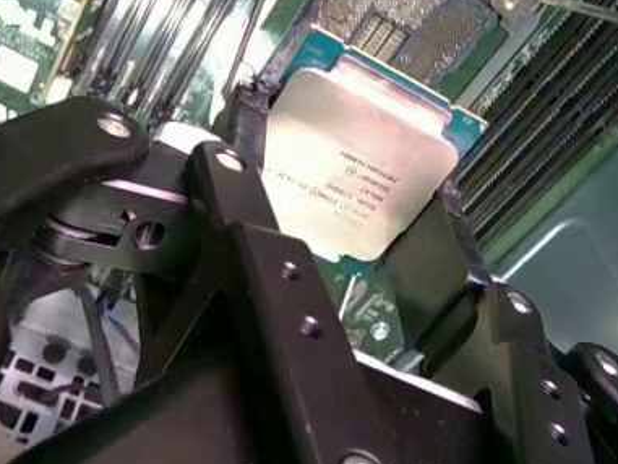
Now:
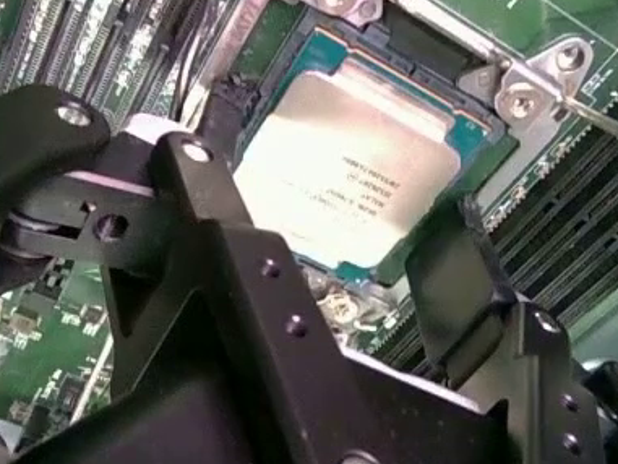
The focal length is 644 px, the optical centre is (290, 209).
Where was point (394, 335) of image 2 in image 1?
hidden
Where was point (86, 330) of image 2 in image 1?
hidden
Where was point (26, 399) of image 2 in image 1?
hidden
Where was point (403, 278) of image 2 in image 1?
hidden
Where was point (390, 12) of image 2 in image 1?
out of view
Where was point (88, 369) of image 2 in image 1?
hidden
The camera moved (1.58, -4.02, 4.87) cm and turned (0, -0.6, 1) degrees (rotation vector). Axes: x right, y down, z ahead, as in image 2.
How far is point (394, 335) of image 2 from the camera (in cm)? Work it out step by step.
Same point in image 1: hidden, so can't triangulate
Depth ≈ 18.3 cm
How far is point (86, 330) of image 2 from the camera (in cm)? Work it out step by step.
Same point in image 1: hidden, so can't triangulate
Depth ≈ 18.8 cm
